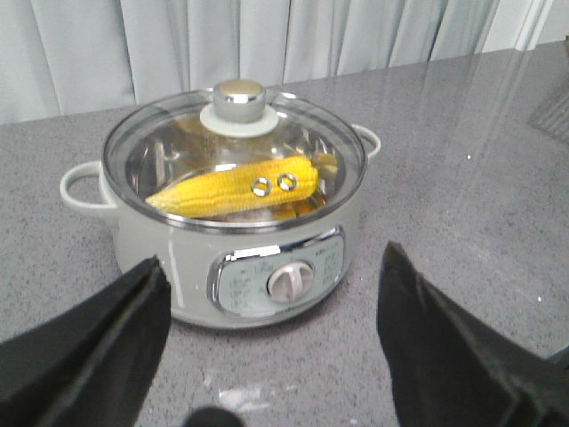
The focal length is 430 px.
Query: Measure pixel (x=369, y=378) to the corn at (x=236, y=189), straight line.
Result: The real-world distance between pixel (x=369, y=378) and the corn at (x=236, y=189) is approximately 21 cm.
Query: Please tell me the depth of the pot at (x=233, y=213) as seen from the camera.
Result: The distance from the camera to the pot at (x=233, y=213) comes out to 43 cm.
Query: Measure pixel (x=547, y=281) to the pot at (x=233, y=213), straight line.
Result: The distance from pixel (x=547, y=281) to the pot at (x=233, y=213) is 35 cm.
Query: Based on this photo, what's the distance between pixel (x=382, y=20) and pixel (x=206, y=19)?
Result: The 3D distance between pixel (x=382, y=20) and pixel (x=206, y=19) comes to 37 cm.
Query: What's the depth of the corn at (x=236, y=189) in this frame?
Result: As far as I can tell, the corn at (x=236, y=189) is 43 cm from the camera.
